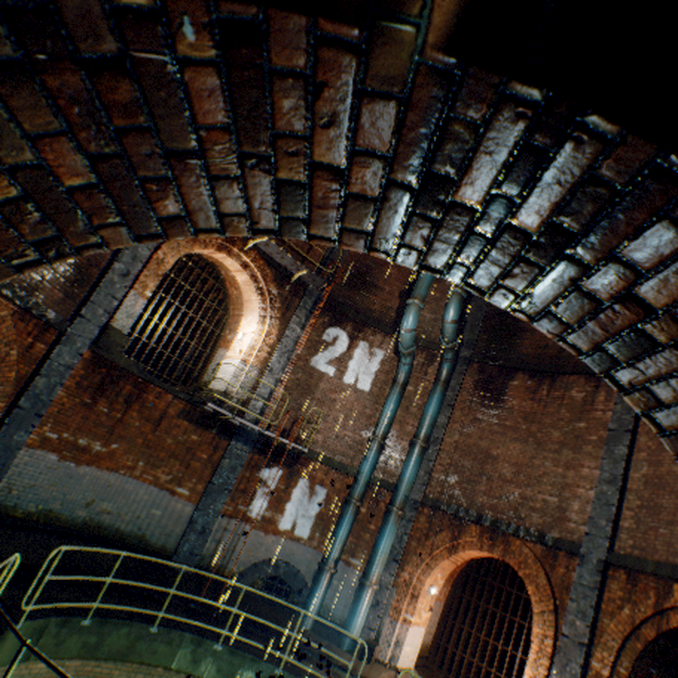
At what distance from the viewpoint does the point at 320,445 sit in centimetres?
1525

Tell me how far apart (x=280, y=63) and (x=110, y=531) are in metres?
14.2

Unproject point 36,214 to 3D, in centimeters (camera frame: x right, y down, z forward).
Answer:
(-74, -30, 127)

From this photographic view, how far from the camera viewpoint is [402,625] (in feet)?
42.1

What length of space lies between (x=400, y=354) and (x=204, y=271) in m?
7.46

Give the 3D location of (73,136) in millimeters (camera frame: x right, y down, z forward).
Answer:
(-549, -420, 1067)

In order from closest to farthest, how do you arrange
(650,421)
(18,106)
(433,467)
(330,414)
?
(18,106), (650,421), (433,467), (330,414)

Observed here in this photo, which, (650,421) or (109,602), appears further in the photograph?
(109,602)

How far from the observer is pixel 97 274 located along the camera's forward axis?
1166 centimetres

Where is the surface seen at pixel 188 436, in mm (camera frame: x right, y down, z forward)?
(-4270, 2831, 13928)

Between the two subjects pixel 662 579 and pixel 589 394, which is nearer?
pixel 662 579

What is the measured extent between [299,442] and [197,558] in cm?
432

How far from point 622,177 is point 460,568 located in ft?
55.5

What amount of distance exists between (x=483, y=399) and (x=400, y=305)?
448 cm

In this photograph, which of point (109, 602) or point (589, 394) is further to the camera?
point (589, 394)

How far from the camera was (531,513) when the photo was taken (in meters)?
12.3

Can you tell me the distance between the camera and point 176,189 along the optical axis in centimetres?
126

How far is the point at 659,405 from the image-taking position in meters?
1.28

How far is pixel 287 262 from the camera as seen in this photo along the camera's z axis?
15464 millimetres

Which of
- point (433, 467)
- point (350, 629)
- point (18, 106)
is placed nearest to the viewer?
point (18, 106)

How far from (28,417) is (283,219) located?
1160 centimetres

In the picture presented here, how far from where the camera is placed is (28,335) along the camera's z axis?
10556 millimetres

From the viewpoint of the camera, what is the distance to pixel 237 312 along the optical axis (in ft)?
57.7
